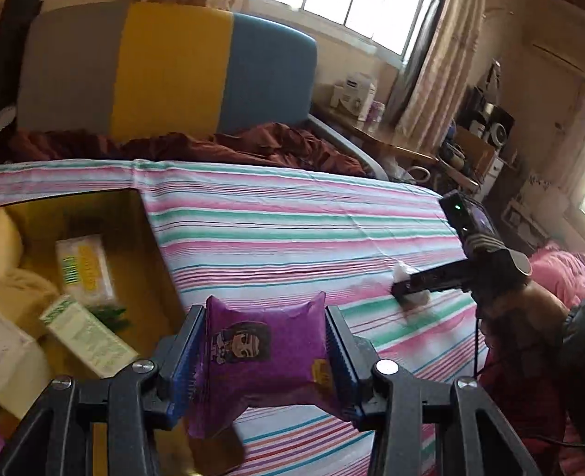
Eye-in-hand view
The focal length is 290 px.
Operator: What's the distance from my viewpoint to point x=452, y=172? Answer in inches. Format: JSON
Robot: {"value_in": 63.9}
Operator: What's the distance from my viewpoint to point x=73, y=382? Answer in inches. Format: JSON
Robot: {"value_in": 2.2}
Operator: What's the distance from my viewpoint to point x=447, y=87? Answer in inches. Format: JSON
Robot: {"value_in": 56.9}
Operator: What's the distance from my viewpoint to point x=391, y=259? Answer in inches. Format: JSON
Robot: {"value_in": 17.0}
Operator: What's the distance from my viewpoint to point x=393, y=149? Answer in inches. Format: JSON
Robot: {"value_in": 43.6}
